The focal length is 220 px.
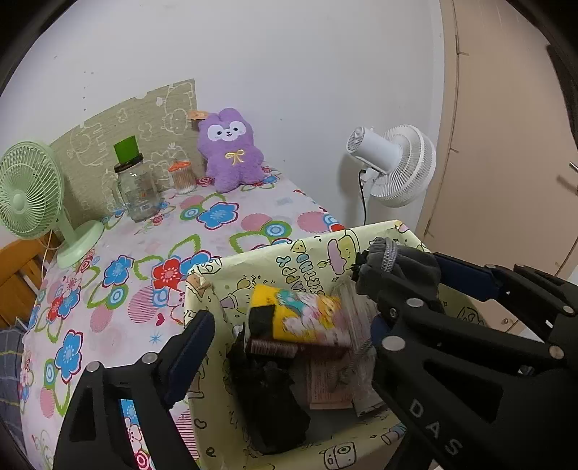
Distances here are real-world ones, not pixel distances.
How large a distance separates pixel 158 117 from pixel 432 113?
1.099 m

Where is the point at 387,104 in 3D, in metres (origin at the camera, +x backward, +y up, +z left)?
(-0.660, 0.570, -0.373)

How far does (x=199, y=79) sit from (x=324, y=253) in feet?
1.794

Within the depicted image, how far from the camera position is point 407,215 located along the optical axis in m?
1.160

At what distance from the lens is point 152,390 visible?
0.051 m

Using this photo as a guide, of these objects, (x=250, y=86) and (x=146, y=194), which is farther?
(x=250, y=86)

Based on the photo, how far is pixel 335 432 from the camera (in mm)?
137

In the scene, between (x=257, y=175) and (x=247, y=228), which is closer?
(x=247, y=228)

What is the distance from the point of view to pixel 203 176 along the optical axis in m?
0.565

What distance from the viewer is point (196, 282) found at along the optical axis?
15.4 centimetres

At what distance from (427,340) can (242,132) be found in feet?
1.735

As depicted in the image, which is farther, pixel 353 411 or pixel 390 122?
pixel 390 122

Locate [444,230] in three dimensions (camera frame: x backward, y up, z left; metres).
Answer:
(-1.005, 0.122, -0.842)

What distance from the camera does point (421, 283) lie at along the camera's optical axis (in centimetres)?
11.3

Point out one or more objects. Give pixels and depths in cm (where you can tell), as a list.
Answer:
- flowered cloth (152,261): 31.9 cm
- purple plush (230,149): 44.3 cm
- glass jar (136,188)
- pale yellow-green cartoon box (275,261): 17.4 cm
- green desk fan (29,195)
- yellow cartoon-printed tissue pack (303,317): 15.1 cm

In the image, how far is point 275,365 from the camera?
5.43 inches

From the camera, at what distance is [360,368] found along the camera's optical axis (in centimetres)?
14.3

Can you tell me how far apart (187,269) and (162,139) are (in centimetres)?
39.5
